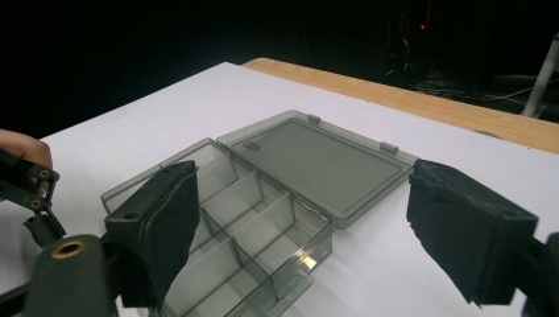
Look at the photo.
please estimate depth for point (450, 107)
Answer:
Approx. 0.423 m.
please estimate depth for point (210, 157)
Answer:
Approx. 0.336 m.
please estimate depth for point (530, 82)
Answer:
Approx. 1.688 m.
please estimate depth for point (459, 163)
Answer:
Approx. 0.305 m.
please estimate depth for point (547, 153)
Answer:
Approx. 0.297 m.
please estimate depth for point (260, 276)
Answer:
Approx. 0.209 m.
